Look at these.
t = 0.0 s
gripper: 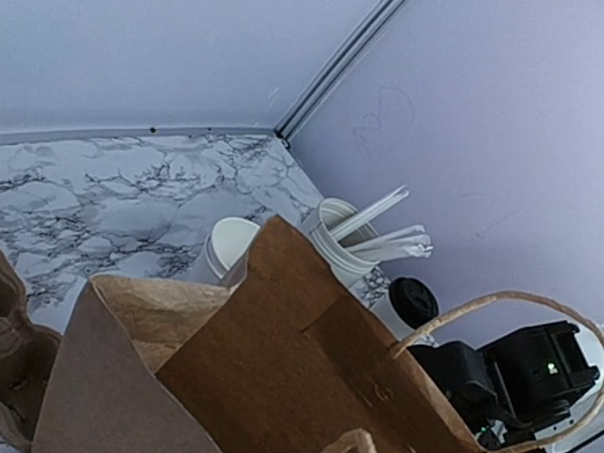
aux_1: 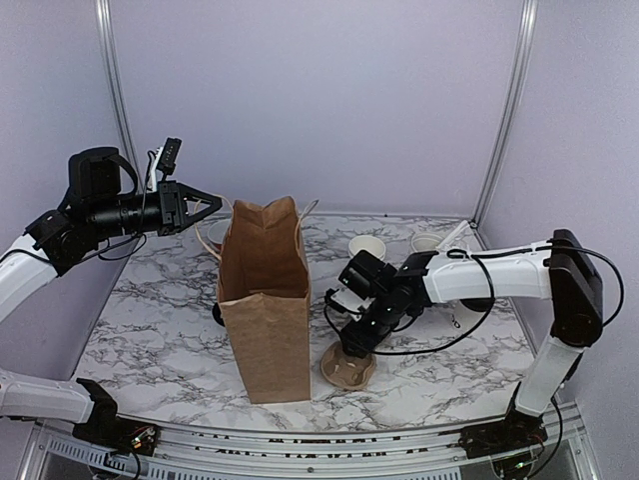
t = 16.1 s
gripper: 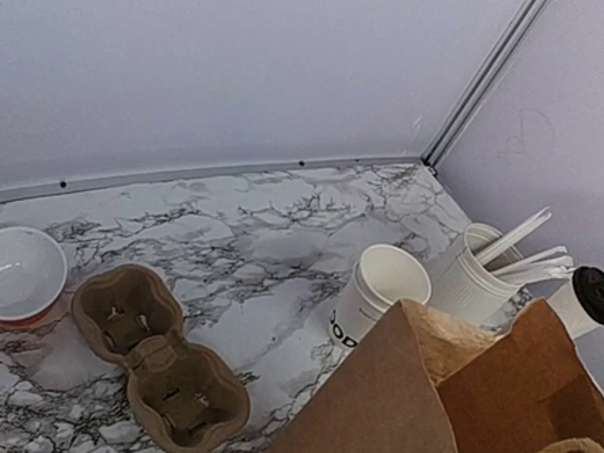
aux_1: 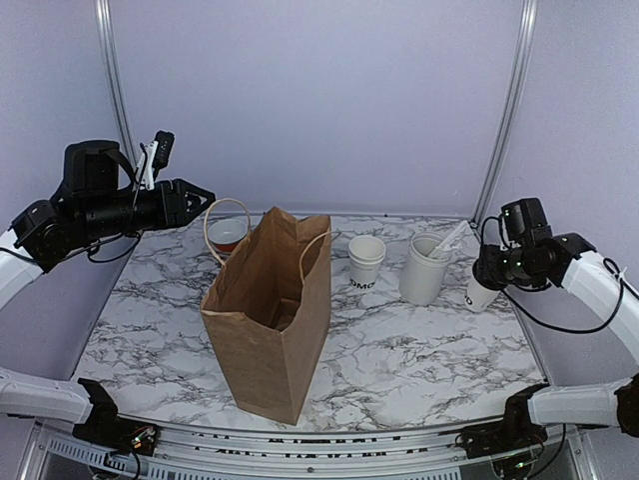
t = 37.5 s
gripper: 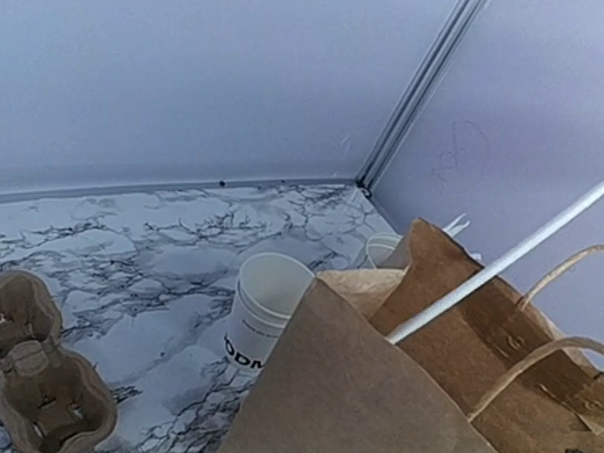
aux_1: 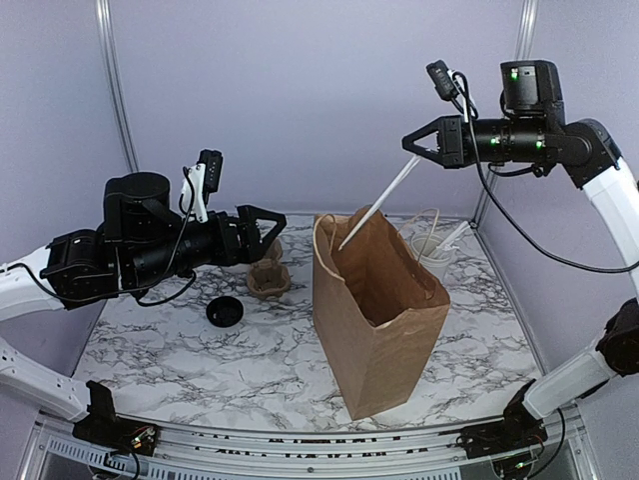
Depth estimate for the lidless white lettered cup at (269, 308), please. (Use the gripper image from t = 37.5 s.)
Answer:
~445 mm
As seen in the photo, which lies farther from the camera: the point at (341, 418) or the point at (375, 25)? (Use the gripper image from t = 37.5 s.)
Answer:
the point at (375, 25)
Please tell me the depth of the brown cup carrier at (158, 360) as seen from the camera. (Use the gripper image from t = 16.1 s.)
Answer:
~414 mm
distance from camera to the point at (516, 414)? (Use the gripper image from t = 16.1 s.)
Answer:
~237 mm
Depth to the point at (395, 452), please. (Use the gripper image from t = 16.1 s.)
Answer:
~187 mm
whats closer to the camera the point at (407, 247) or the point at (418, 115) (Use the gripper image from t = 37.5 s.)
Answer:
the point at (407, 247)
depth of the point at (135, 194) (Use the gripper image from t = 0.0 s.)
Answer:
~610 mm
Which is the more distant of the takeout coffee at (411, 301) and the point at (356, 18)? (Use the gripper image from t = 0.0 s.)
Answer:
the point at (356, 18)
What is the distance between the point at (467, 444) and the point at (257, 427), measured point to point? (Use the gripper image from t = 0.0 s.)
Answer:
~116 mm
